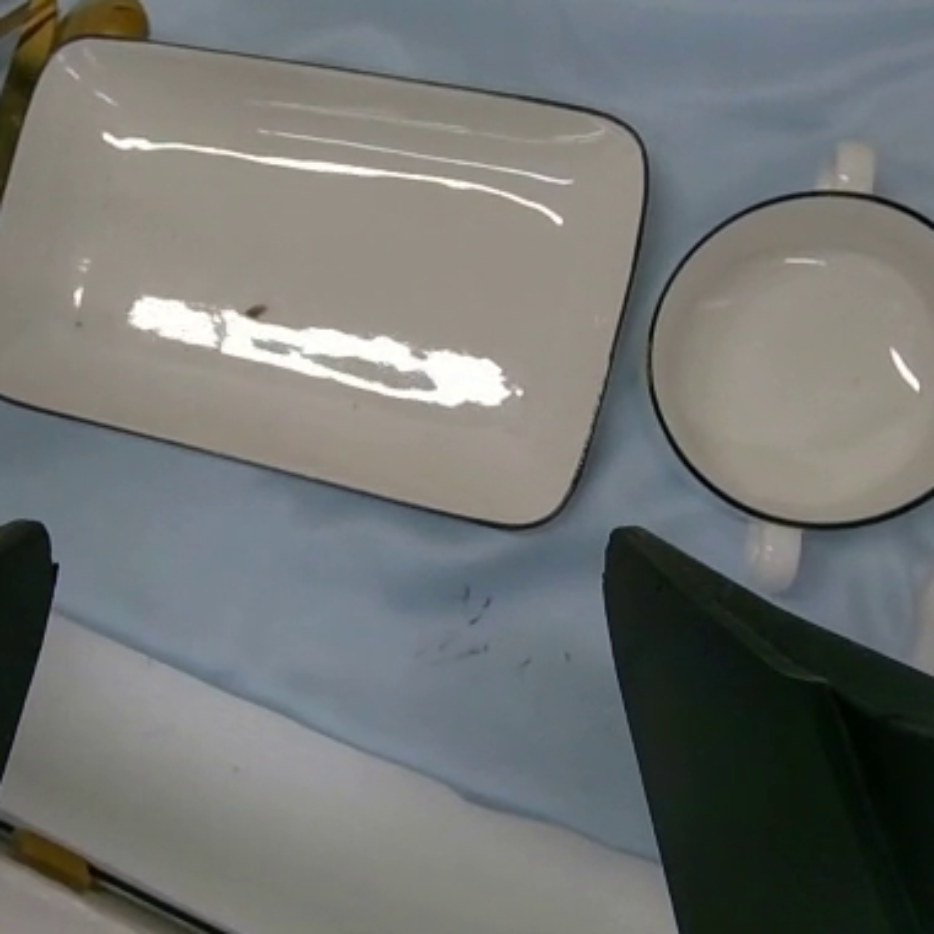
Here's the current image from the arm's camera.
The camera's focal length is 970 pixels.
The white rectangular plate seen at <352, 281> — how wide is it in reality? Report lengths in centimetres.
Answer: approximately 15.3 cm
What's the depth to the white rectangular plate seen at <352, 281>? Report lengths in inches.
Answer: approximately 14.7 in
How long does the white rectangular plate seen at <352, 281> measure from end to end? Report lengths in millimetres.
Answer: approximately 249 mm
